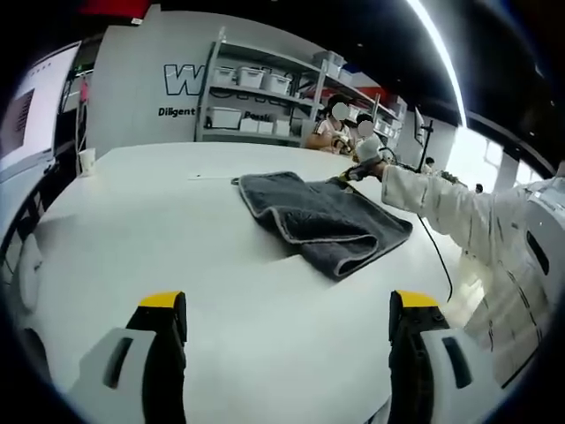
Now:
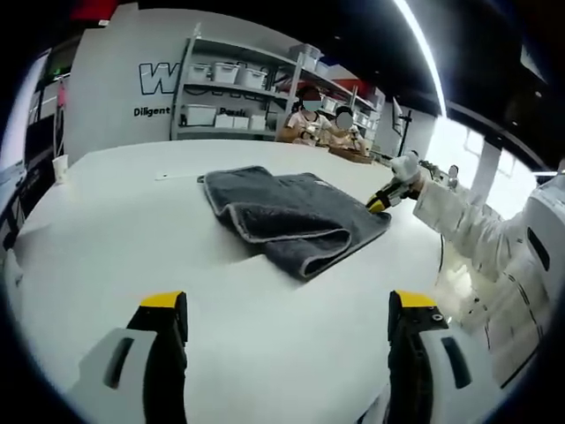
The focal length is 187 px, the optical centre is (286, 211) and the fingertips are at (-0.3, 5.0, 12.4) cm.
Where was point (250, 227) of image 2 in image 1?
[291, 229]
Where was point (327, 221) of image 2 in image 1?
[357, 227]
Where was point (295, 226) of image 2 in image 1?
[330, 230]
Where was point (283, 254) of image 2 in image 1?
[320, 255]
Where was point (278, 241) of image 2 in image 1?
[314, 243]
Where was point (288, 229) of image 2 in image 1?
[323, 232]
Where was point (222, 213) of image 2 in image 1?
[261, 215]
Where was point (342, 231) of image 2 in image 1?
[370, 237]
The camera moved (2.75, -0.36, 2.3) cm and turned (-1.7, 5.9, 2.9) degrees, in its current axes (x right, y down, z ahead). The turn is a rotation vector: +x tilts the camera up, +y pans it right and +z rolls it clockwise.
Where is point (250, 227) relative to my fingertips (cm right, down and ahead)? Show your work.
Same point in image 1: (291, 229)
Lens distortion: small
Corrected for the turn = (291, 229) rotated by (1.7, -5.9, -2.9) degrees = (272, 224)
Shift in x = 272 − 250 = 22 px
Pixels from centre = 272 − 286 = -14 px
Depth = (focal length × move right − pixels from centre × move ahead) ÷ shift = (187 × 2.75 − (-14) × 2.3) ÷ 22 = (514.25 − (-32.2)) ÷ 22 = 546.45 ÷ 22 = 24.8 cm
Right of the camera = (x − centre x) × depth ÷ focal length = (250 − 286) × 24.8 ÷ 187 = -4.8 cm
Down from the camera = (y − centre y) × depth ÷ focal length = (227 − 211) × 24.8 ÷ 187 = 2.1 cm
Offset = (right, down, depth) − fingertips = (-4.8, 2.1, 24.8) − (-0.3, 5.0, 12.4) = (-4.5, -2.9, 12.4) cm
Would closing now pinch that exact spot? no
